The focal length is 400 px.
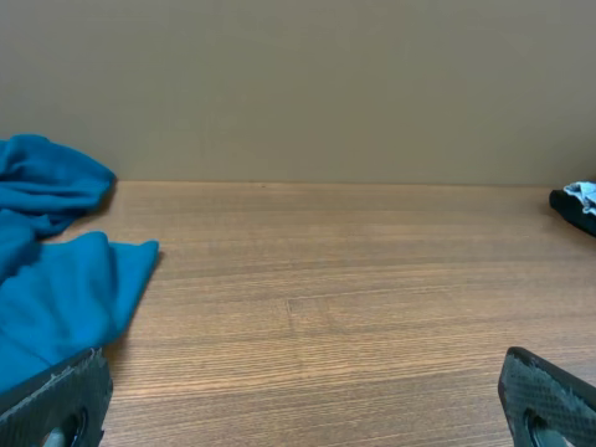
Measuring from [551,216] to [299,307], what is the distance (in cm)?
47.0

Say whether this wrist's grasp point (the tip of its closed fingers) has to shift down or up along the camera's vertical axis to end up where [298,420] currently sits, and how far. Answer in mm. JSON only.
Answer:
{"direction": "down", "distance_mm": 104}

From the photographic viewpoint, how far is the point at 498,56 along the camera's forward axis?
0.579 m

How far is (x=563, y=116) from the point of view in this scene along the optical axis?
65.8 centimetres

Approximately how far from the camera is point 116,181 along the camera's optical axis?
1.894 ft

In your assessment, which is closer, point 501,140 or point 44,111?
point 44,111

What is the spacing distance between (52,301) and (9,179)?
21.5 centimetres

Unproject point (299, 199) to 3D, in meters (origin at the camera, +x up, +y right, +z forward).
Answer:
(0.035, 0.003, 0.585)

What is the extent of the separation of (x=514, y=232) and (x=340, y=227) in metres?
0.253

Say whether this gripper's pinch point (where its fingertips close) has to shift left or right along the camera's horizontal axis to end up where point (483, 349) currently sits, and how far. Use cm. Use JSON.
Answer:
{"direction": "right", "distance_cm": 16.5}

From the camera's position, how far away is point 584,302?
0.430 m

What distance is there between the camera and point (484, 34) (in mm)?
556

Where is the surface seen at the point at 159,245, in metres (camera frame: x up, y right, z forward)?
(-0.024, -0.153, 0.451)

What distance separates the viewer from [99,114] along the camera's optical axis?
53.4 cm

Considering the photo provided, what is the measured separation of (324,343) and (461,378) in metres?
0.115

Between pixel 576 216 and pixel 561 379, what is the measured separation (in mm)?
640

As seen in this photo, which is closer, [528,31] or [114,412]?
[114,412]

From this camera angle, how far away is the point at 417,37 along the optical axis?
54.4cm

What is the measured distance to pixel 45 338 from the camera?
284mm

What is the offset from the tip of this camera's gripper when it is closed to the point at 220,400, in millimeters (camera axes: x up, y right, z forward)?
(-93, -57, 194)

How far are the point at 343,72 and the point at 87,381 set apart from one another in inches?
21.19

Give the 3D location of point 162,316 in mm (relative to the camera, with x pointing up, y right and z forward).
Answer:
(-81, -119, 357)

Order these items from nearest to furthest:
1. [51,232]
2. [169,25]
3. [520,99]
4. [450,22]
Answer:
[51,232] < [169,25] < [450,22] < [520,99]

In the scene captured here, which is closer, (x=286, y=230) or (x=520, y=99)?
(x=286, y=230)

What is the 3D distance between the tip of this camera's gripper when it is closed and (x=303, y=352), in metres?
0.251

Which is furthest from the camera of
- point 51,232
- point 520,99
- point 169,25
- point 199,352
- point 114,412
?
point 520,99

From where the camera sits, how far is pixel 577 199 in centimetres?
59.2
